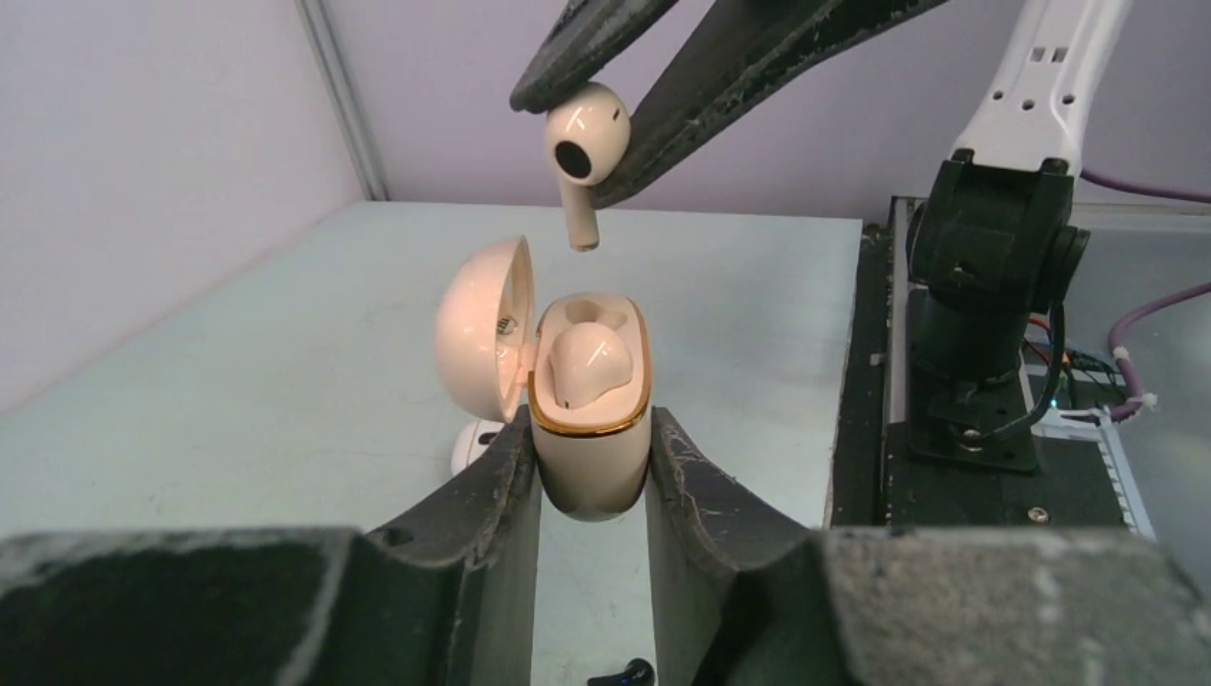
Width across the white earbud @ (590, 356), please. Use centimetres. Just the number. 1.4
